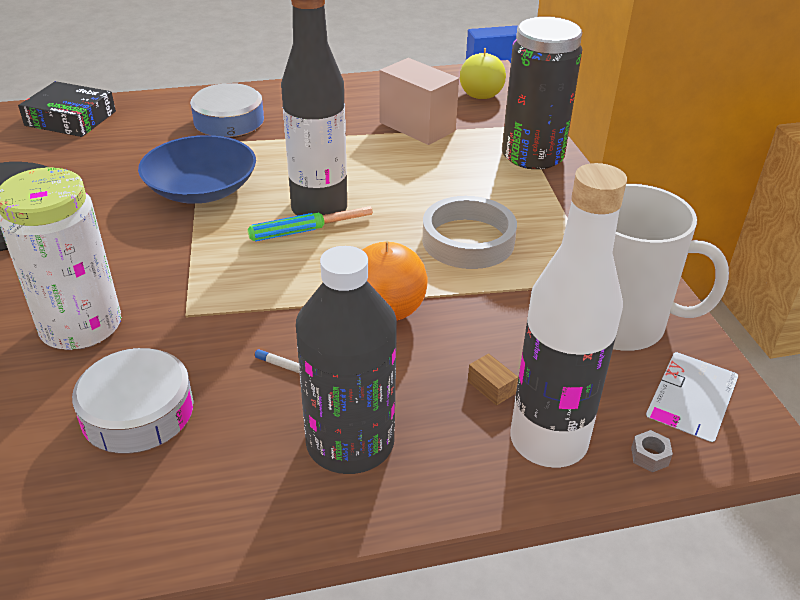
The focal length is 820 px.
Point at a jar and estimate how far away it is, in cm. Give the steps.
Pixel: (59, 257)
Endpoints: (34, 169), (81, 348)
Span in pixels = sqrt((81 - 34)^2 + (348 - 169)^2) = 185 px
Actual span ≈ 15.1 cm
Depth = focal length * actual span / span in pixels = 820 * 15.1 / 185 = 66.9 cm
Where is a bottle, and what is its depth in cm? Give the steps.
Pixel: (347, 366)
Endpoints: (298, 360), (395, 360)
Span in pixels = 395 - 298 = 97 px
Actual span ≈ 6.5 cm
Depth = focal length * actual span / span in pixels = 820 * 6.5 / 97 = 54.9 cm
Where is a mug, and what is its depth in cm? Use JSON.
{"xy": [657, 264], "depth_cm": 65.0}
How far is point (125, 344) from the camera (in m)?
0.70
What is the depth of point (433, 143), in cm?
97.8
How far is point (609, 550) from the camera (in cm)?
153.4
